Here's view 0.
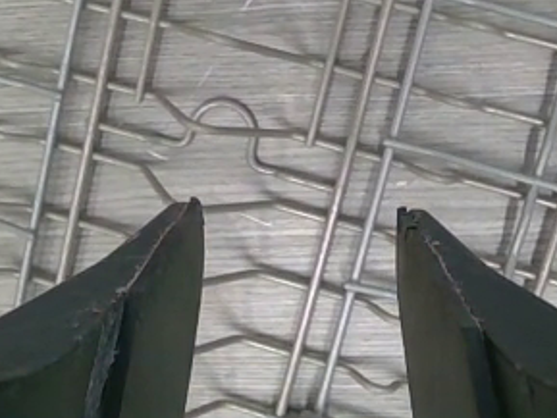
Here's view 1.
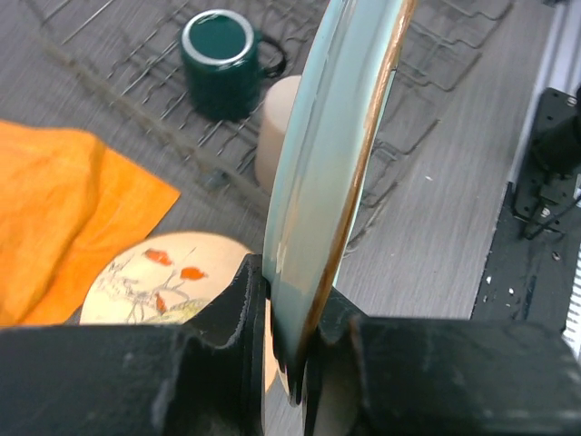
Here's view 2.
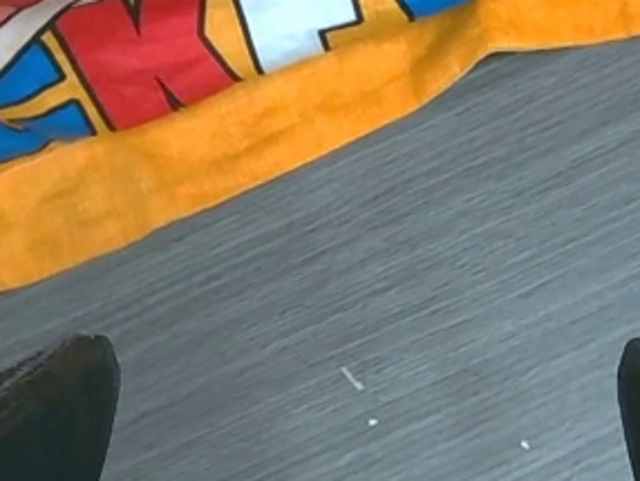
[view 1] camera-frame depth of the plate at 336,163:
6.9 centimeters
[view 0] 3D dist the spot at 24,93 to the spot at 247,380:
14.9 centimeters
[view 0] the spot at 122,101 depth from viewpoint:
30.3 centimeters
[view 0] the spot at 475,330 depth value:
8.5 centimeters
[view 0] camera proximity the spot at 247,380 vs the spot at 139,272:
The spot at 139,272
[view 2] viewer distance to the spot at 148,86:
32.1 centimeters
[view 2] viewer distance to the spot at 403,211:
33.3 centimeters
